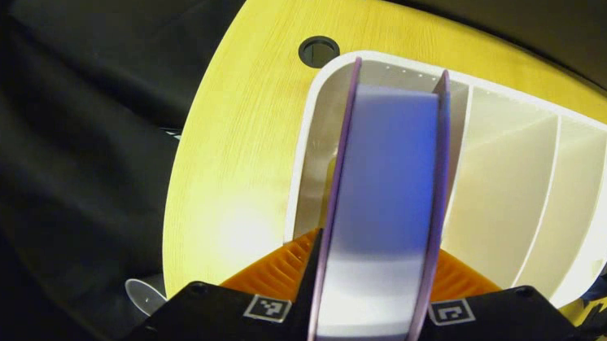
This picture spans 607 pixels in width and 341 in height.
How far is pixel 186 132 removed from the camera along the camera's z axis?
1.030 ft

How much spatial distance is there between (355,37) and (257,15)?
0.156 m

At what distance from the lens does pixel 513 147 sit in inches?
6.84

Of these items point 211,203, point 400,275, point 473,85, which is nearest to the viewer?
point 400,275

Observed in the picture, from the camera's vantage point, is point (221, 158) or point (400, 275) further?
point (221, 158)

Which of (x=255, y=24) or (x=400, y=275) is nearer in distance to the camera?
(x=400, y=275)

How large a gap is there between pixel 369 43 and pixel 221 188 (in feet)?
0.995

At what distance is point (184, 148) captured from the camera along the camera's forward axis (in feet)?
1.028

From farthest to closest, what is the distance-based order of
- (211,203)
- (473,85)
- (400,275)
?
(211,203) → (473,85) → (400,275)

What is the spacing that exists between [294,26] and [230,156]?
22.7cm

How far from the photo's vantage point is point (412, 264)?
0.275 feet

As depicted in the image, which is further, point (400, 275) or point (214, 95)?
point (214, 95)

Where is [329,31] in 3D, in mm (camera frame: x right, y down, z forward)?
(29, -226, 325)

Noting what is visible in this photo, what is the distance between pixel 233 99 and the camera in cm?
31.6

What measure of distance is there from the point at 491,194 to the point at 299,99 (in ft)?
0.823

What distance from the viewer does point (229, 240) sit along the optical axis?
311 mm

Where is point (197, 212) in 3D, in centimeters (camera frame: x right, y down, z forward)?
(-13.7, 6.4, 31.1)

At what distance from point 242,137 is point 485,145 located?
0.908 ft

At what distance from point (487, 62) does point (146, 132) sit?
0.725 metres

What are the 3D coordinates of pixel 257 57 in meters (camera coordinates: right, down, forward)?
(-0.070, -0.168, 0.320)

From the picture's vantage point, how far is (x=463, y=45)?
31.7 cm

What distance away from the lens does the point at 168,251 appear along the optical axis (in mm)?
310

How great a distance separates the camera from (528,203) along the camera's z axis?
0.146 metres
